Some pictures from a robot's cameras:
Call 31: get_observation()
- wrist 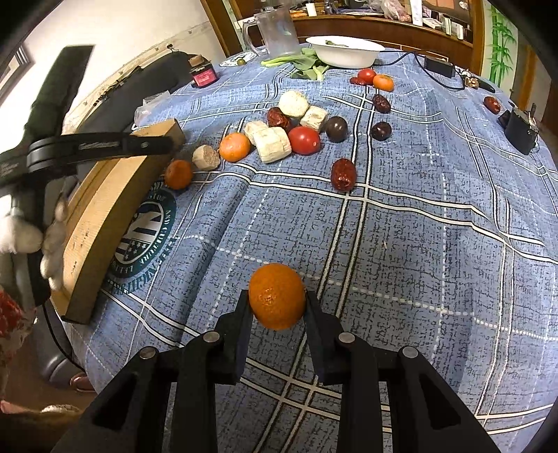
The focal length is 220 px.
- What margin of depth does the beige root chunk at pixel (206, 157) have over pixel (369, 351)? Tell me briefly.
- Approximately 5.9 in.
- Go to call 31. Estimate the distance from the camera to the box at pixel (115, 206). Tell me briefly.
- The depth is 7.5 in.
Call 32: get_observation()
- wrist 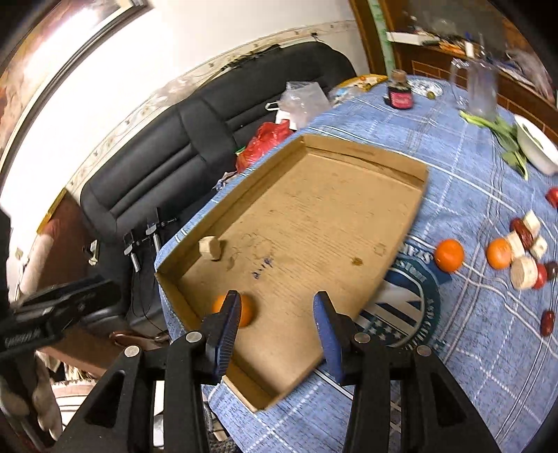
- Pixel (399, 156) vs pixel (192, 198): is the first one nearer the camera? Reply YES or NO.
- YES
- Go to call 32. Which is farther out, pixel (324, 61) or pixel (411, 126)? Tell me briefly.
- Pixel (324, 61) is the more distant one.
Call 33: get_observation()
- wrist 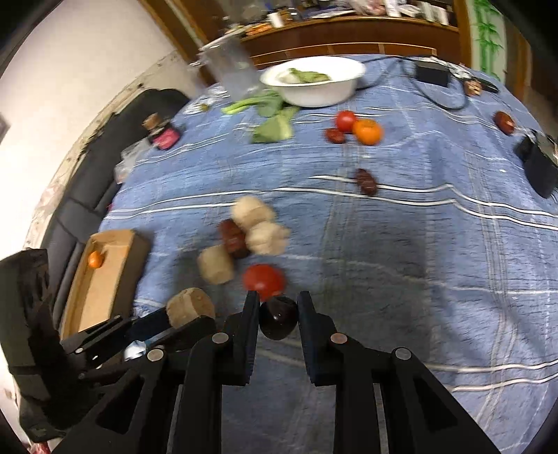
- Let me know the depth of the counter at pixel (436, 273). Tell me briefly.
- That's 5.0 in.
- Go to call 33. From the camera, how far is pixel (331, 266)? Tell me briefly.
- Somewhere near 6.5 in.
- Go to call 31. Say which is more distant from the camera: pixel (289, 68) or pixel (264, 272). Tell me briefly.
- Pixel (289, 68) is deeper.
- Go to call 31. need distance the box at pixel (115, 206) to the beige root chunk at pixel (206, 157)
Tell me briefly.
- Close to 4.7 in.
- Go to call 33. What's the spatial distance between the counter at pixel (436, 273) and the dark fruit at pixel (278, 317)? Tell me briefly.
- That's roughly 4.8 in.
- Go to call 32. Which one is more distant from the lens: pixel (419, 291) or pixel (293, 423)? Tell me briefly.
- Pixel (419, 291), by depth.
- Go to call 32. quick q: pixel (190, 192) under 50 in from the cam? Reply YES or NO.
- YES
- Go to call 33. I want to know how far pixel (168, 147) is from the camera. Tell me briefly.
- That's 15.9 in.
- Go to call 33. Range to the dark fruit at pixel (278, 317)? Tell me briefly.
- Maybe 4.2 in.
